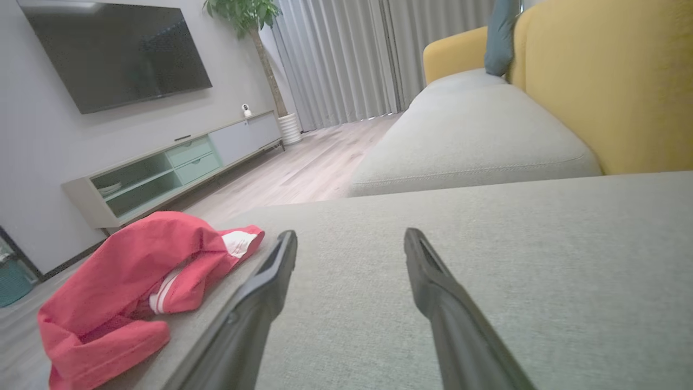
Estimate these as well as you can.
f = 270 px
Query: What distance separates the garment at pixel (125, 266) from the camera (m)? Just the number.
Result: 0.321
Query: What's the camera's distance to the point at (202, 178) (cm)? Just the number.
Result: 231.4
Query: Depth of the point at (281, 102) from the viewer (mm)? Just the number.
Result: 3523
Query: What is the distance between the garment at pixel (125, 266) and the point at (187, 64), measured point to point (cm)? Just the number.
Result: 293.4
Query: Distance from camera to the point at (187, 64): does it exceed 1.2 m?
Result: yes
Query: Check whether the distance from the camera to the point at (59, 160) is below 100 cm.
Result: no
